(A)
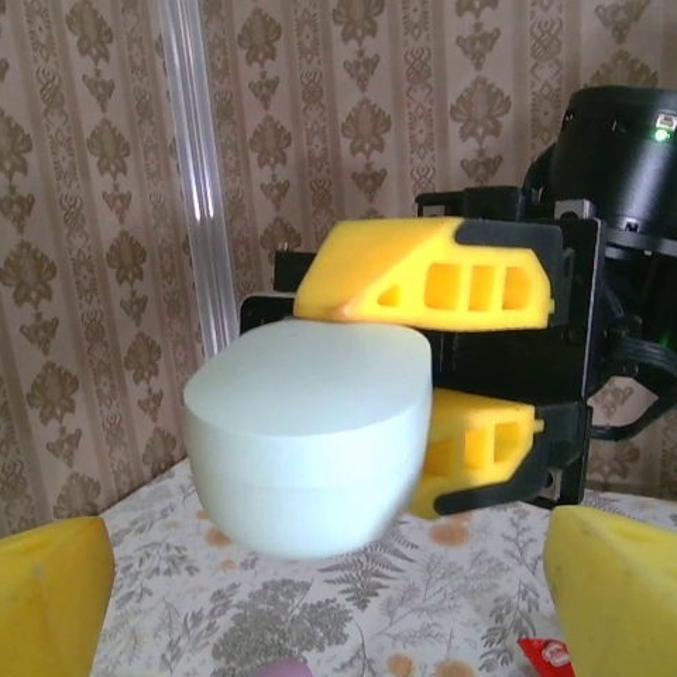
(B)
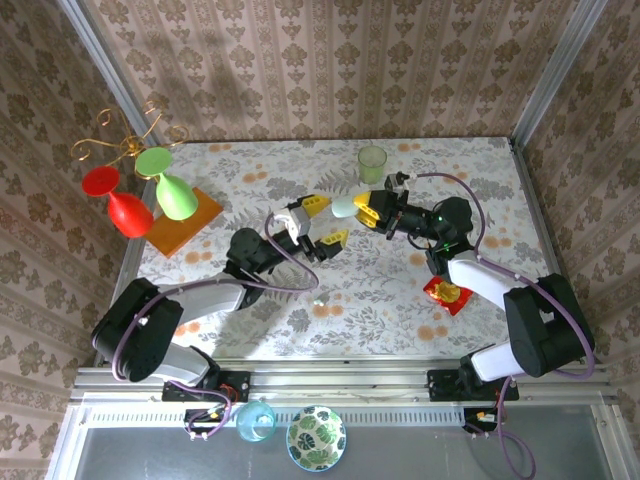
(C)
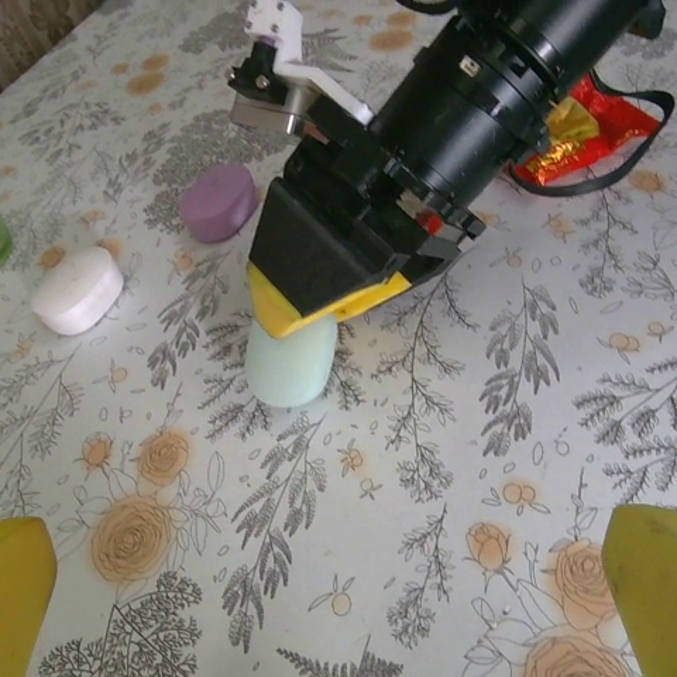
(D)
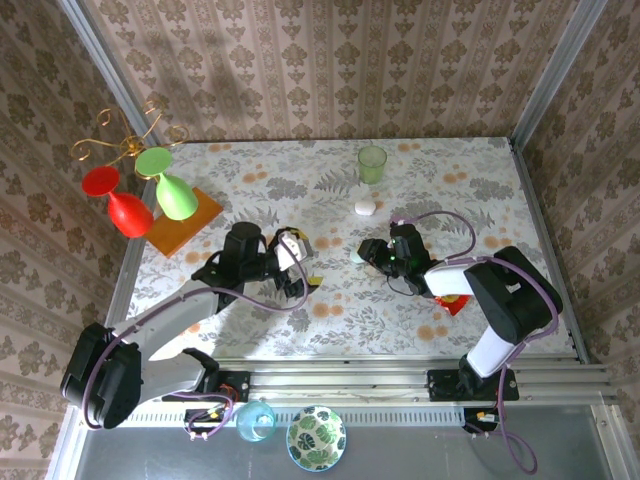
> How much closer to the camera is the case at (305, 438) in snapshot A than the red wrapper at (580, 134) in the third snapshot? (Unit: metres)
0.272 m.
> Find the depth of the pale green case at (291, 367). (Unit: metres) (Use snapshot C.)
About 0.269 m.
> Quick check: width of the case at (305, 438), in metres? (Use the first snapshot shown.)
About 0.039 m.
